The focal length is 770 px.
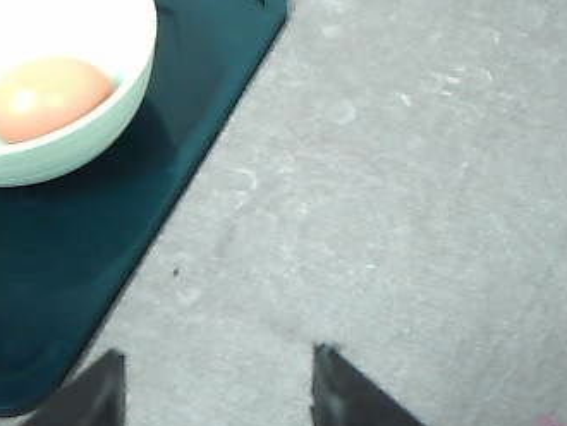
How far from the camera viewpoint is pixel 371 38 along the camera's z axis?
16.28 inches

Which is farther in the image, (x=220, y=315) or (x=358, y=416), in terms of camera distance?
(x=220, y=315)

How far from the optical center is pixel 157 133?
37.3 cm

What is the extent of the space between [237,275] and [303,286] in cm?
2.8

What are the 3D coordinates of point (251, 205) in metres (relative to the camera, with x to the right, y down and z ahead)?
(-0.015, -0.004, 0.356)

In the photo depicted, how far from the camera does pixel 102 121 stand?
313mm

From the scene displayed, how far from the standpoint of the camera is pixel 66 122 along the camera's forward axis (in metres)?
0.33

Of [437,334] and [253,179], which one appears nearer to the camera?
[437,334]

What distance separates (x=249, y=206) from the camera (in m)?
0.35

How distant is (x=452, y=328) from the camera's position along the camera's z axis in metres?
0.33

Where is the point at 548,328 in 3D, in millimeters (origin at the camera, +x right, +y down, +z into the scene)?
(106, 47, 327)

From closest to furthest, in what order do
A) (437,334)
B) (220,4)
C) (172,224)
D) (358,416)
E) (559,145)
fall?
(358,416) < (437,334) < (172,224) < (559,145) < (220,4)

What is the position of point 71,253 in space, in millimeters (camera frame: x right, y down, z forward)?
(-93, 18, 335)

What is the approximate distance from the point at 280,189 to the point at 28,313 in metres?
0.12

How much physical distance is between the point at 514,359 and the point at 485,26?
186 millimetres

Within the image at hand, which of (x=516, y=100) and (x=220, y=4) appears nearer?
(x=516, y=100)

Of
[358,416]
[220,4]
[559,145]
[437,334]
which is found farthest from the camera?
[220,4]

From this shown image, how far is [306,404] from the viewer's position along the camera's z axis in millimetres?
307

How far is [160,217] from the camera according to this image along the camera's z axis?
346mm

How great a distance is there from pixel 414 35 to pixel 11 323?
0.821 feet

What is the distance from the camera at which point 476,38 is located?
0.41 m

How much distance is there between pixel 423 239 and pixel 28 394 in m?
0.18

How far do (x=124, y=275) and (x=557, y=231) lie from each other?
0.19m
